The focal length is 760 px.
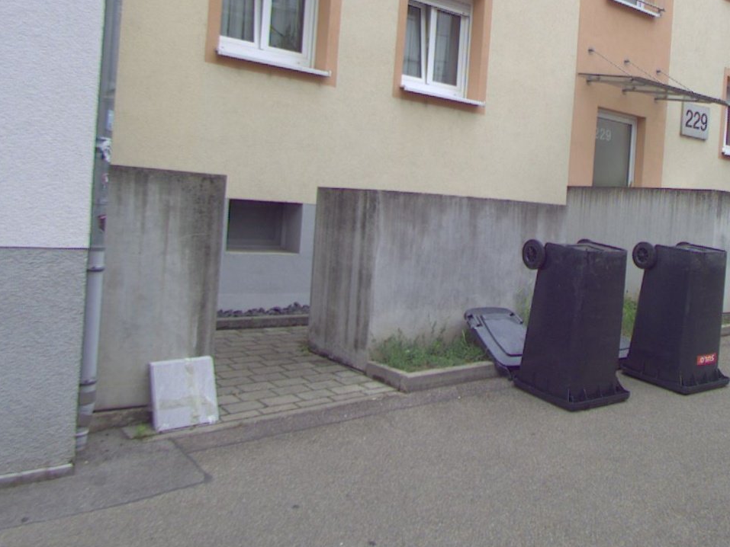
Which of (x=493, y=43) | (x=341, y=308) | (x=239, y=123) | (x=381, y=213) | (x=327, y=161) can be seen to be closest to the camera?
(x=381, y=213)

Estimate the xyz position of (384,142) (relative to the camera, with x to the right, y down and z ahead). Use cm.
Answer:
(21, -136, 814)

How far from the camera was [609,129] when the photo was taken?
11.0 meters

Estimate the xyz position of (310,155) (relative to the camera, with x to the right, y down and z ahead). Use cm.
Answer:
(-54, -114, 766)

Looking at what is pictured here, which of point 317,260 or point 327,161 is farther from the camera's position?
point 327,161

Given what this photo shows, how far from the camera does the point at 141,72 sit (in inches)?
263

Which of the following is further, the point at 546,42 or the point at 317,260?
the point at 546,42

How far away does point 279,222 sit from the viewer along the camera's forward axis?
789 centimetres

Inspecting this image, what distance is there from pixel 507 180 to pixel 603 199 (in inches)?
47.7

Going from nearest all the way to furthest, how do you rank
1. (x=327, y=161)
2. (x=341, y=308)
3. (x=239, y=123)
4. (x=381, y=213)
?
(x=381, y=213)
(x=341, y=308)
(x=239, y=123)
(x=327, y=161)

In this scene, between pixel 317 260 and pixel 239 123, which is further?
pixel 239 123

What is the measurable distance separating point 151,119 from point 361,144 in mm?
2200

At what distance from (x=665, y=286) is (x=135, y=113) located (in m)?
4.60

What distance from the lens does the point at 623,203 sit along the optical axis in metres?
8.38

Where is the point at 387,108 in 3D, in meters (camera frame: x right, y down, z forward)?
(0.25, -1.72, 8.14)

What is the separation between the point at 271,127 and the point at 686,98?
702cm

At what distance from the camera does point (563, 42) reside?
9.51 m

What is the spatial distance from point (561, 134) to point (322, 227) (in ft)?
16.2

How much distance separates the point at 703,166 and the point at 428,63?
18.4ft

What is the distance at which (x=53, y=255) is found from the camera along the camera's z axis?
3553 mm

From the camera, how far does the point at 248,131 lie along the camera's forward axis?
7.28 metres

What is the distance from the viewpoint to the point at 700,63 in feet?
37.2

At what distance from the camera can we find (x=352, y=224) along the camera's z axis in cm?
563
